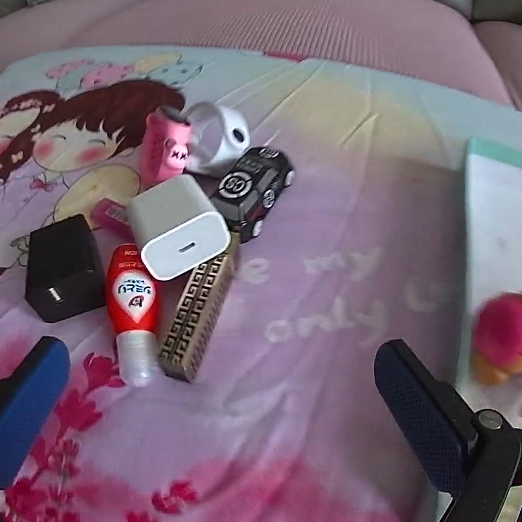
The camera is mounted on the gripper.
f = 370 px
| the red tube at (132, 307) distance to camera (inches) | 6.7 |
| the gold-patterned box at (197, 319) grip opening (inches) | 0.8 |
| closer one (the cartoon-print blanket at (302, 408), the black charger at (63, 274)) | cartoon-print blanket |
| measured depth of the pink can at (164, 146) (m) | 0.221 |
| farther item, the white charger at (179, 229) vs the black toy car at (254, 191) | black toy car |
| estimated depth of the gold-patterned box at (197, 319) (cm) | 16.2 |
